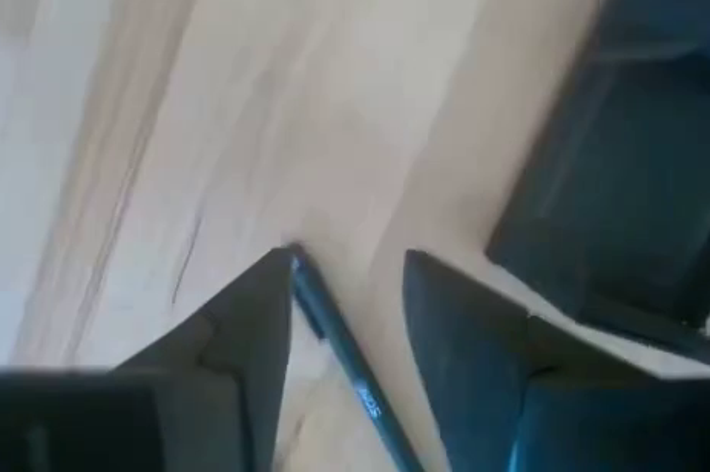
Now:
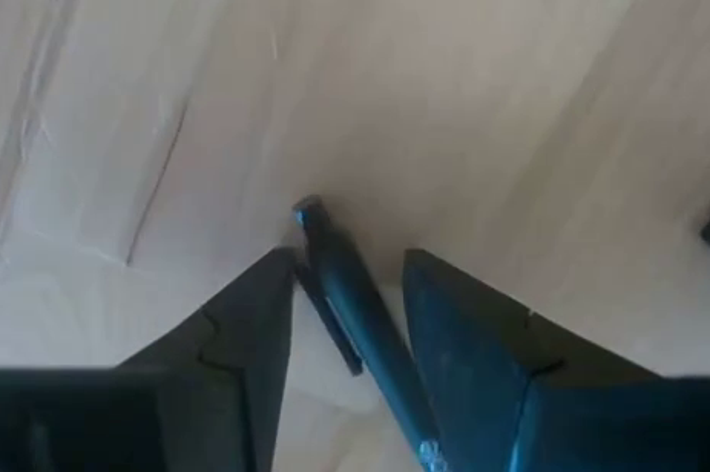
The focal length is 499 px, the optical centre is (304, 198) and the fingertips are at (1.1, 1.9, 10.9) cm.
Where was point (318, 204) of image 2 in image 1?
[295, 244]
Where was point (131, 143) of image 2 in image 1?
[171, 238]
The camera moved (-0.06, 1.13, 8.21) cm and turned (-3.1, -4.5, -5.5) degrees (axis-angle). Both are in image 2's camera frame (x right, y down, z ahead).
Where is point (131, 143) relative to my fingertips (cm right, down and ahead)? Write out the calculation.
Match in image 1: (171, 238)
Lens distortion: small
Without the rotation = (171, 238) rotated by (3.1, 4.5, 5.5) degrees = (211, 200)
Parallax in x = 211 − 131 = 80 px
Pixels from centre = 211 − 304 = -93 px
Depth = (focal length × move right − pixels from centre × move ahead) / parallax = (499 × (-0.06) − (-93) × 8.21) / 80 = (-29.94 − (-763.53)) / 80 = 733.59 / 80 = 9.2 cm
Right of the camera = (x − centre x) × depth / focal length = (131 − 304) × 9.2 / 499 = -3.2 cm
Down from the camera = (y − centre y) × depth / focal length = (143 − 198) × 9.2 / 499 = -1.0 cm
Offset = (right, down, depth) − fingertips = (-3.2, -1.0, 9.2) − (1.1, 1.9, 10.9) = (-4.3, -2.9, -1.7) cm
Between the fingers? no
